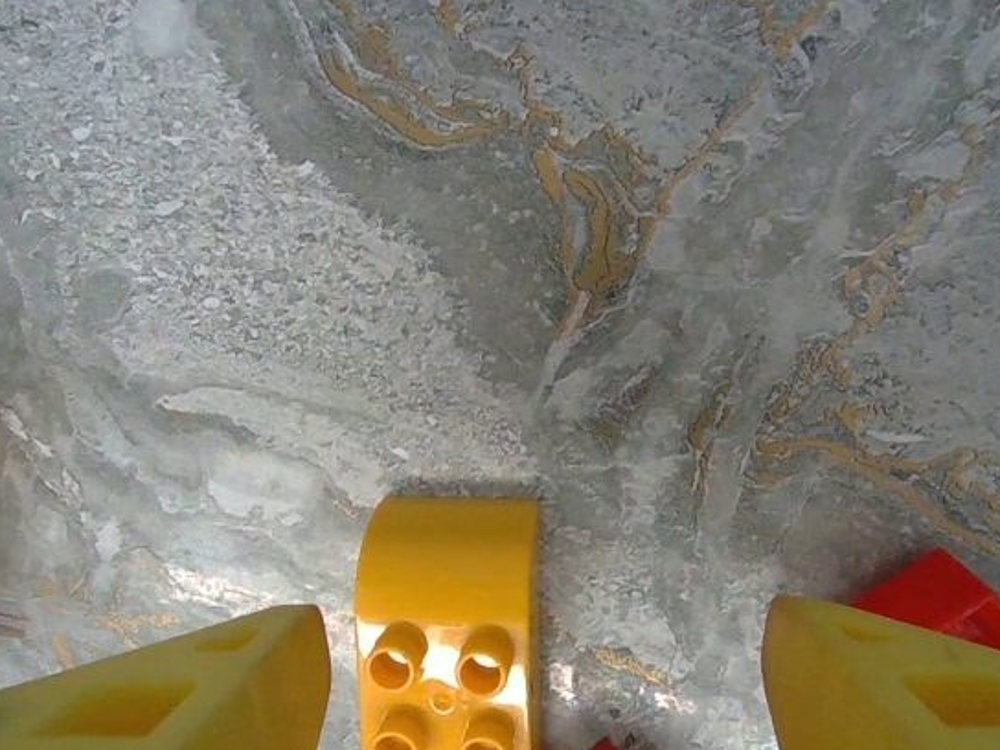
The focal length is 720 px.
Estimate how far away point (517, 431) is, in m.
0.14
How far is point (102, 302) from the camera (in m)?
0.15
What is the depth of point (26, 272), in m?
0.15
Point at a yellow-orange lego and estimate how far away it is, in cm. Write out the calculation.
Location: (445, 598)
Edge pixels: (359, 651), (535, 651)
Apparent size = 535 - 359 = 176 px
Actual size: about 3.2 cm
Distance = focal length * actual size / apparent size = 720 * 3.2 / 176 = 13.1 cm
